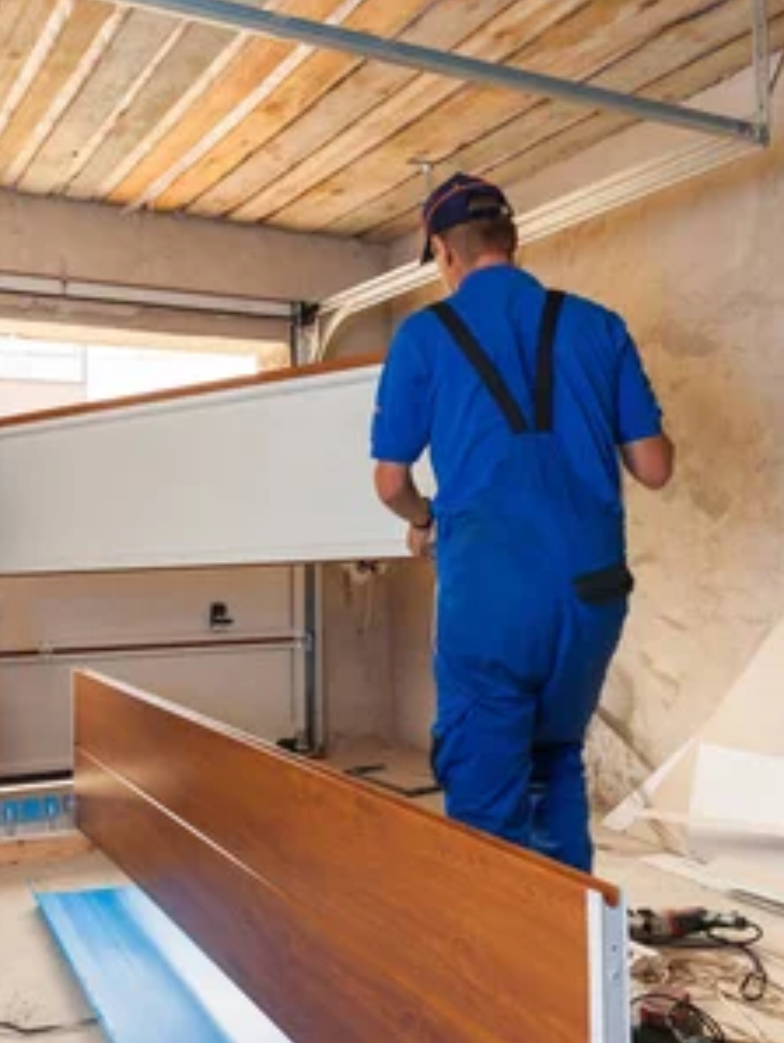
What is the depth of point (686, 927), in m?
2.922
